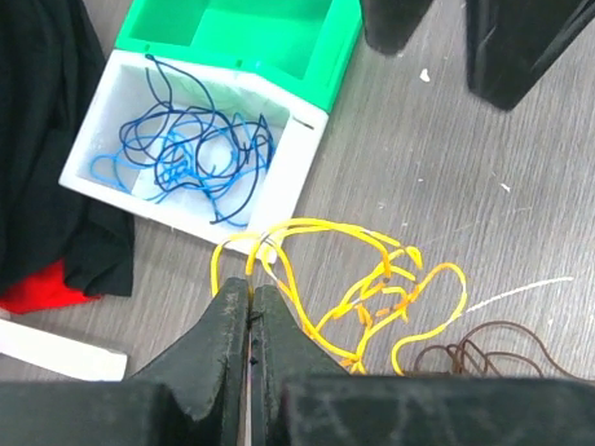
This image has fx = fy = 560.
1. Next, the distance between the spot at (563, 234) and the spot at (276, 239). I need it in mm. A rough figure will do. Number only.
193
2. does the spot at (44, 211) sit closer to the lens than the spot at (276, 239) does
no
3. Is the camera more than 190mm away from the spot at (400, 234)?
yes
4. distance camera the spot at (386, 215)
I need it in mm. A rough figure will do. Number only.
419
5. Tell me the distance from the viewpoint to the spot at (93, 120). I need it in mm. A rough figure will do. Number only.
442
